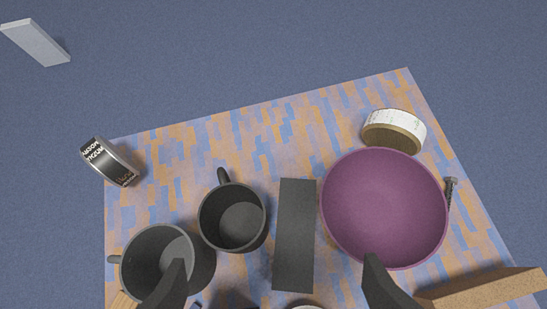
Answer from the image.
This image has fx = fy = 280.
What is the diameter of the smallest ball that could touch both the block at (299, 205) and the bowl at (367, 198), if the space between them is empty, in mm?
4 mm.

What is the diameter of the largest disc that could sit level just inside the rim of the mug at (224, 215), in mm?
77 mm.

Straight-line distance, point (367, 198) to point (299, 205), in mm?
122 mm.

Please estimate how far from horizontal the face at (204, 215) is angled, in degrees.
90°.

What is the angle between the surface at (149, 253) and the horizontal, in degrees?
90°.

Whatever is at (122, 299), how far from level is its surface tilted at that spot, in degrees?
0°.

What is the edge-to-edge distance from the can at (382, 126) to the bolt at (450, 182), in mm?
60 mm.

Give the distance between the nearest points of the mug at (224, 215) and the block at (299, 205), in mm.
12 mm.

